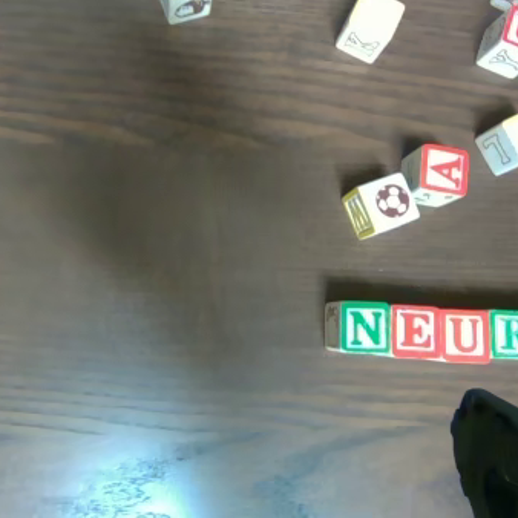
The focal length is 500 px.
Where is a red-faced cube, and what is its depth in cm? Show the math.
Position in the image: (437, 164)
Endpoints: (435, 144), (435, 206)
Span in pixels = 206 - 144 = 62 px
True span ~ 3.8 cm
Distance = focal length * true span / span in pixels = 500 * 3.8 / 62 = 30.6 cm
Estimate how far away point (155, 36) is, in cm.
33.9
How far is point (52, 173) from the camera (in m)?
0.318
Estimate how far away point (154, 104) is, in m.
0.330
